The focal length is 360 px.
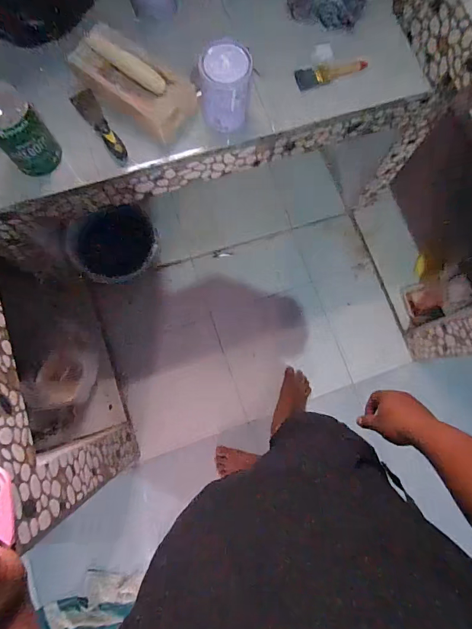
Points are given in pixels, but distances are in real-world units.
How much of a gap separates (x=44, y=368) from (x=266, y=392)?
72.5 centimetres

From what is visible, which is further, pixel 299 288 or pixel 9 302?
pixel 299 288

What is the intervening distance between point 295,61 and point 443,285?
86.1 centimetres

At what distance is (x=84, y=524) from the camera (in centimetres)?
116.6

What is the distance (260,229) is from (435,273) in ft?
2.084

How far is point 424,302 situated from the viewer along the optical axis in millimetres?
1267

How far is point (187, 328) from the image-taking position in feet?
4.279

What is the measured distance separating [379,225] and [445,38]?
612mm

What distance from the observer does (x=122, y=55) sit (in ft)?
2.359

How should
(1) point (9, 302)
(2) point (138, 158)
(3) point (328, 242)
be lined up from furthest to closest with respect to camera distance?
(3) point (328, 242)
(1) point (9, 302)
(2) point (138, 158)

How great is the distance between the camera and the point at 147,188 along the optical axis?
0.811 m

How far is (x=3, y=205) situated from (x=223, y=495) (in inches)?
28.72

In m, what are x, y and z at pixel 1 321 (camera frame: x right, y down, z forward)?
(-0.407, 0.012, 0.626)

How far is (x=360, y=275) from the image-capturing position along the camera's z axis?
1309mm

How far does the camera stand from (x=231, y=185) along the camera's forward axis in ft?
4.167

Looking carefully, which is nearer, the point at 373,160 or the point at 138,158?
the point at 138,158

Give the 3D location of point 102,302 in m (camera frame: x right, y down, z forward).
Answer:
(-0.419, -0.038, 1.136)

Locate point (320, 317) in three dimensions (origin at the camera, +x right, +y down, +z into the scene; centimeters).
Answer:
(30.7, 1.0, 131.4)

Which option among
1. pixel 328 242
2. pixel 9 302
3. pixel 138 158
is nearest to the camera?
pixel 138 158

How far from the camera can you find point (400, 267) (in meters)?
1.294

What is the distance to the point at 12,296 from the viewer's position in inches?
35.08

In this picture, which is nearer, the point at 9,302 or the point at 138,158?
the point at 138,158

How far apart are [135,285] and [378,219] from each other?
2.896 feet
